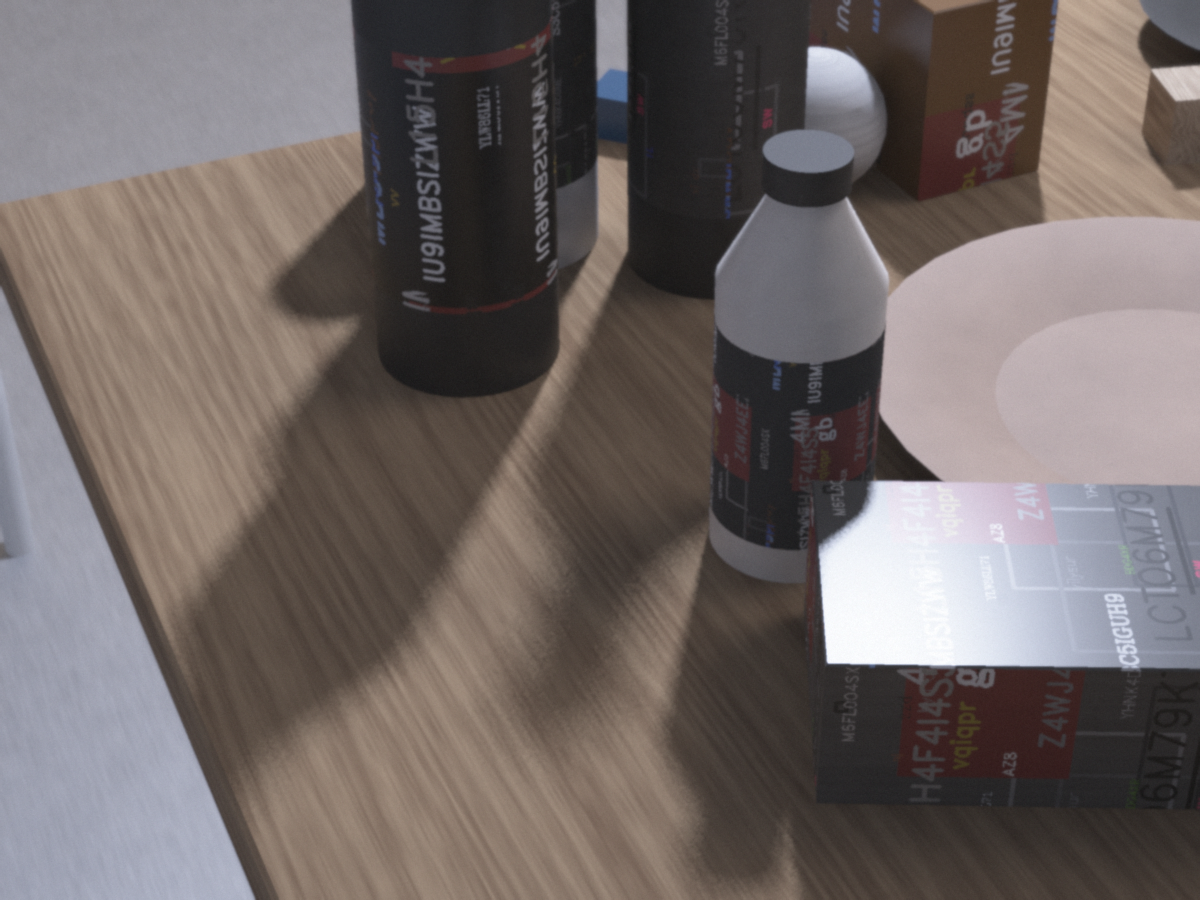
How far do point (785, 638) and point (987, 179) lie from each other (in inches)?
13.61

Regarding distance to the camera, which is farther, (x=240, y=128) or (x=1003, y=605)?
(x=240, y=128)

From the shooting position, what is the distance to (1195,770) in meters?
0.694

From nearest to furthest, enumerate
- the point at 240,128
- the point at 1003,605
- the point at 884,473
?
the point at 1003,605, the point at 884,473, the point at 240,128

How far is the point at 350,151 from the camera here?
1072 mm

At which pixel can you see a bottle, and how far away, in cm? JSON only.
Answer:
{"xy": [793, 356], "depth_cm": 74.3}

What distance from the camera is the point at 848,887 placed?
26.73 inches

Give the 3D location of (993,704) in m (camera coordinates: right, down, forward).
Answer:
(0.121, 0.078, 0.681)

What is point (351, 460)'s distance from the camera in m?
0.864

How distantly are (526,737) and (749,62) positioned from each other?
31.0cm

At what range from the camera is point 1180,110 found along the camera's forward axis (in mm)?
1037

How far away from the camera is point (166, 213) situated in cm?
102.4

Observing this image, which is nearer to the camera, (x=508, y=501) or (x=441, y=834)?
(x=441, y=834)

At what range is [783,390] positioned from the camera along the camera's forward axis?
0.752 metres

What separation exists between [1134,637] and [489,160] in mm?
308

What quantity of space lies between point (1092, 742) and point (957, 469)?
16.3 cm

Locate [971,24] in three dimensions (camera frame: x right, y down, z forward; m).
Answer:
(0.165, -0.189, 0.984)

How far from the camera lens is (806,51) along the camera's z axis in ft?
3.017
